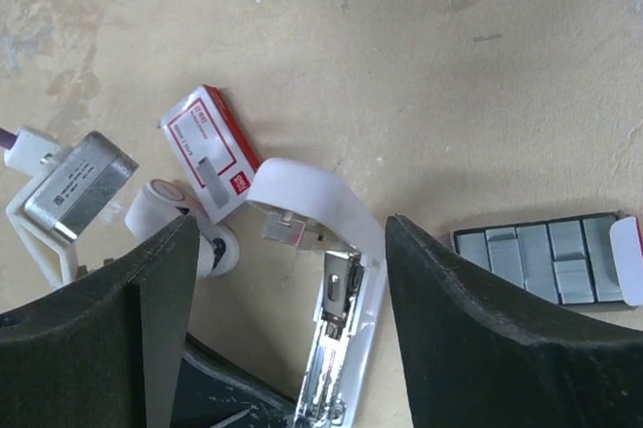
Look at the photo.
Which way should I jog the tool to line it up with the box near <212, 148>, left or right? Confirmed: left.
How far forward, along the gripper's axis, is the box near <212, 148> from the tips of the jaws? 10.1cm from the fingertips.
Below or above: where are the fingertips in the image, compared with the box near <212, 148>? The fingertips appear below the box near <212, 148> in the image.
